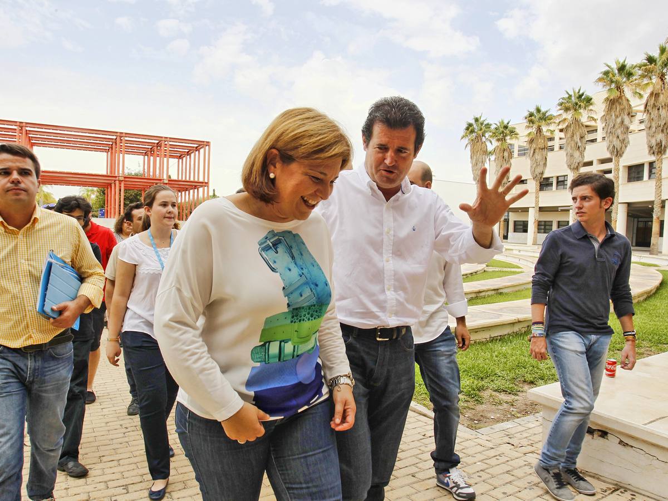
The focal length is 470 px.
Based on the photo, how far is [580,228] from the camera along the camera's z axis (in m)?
3.62

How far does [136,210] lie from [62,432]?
323cm

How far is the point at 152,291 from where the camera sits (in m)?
3.59

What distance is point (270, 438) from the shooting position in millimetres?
1787

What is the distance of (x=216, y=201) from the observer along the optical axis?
1675 millimetres

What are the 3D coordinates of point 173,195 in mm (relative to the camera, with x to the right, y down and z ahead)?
(-1366, -468, 4010)

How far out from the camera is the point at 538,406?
536 centimetres

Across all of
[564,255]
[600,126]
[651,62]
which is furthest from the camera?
[600,126]

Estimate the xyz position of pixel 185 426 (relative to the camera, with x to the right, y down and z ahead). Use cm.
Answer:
(-55, 65, 173)

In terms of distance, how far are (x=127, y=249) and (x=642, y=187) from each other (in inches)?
1717

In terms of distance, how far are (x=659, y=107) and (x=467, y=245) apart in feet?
106

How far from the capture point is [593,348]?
3490 mm

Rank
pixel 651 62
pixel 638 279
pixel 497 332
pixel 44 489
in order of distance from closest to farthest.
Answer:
pixel 44 489, pixel 497 332, pixel 638 279, pixel 651 62

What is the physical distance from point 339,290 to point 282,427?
2.92ft

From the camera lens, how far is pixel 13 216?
268 cm

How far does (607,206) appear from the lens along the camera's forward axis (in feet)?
11.9

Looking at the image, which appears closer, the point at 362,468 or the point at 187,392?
the point at 187,392

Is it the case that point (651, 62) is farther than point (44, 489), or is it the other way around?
point (651, 62)

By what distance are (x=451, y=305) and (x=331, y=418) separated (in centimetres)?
224

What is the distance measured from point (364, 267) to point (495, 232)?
0.68 m

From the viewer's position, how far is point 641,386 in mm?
4396

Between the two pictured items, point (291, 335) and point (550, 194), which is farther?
point (550, 194)

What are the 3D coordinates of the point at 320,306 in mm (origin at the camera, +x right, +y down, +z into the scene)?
(-51, 216, 1826)
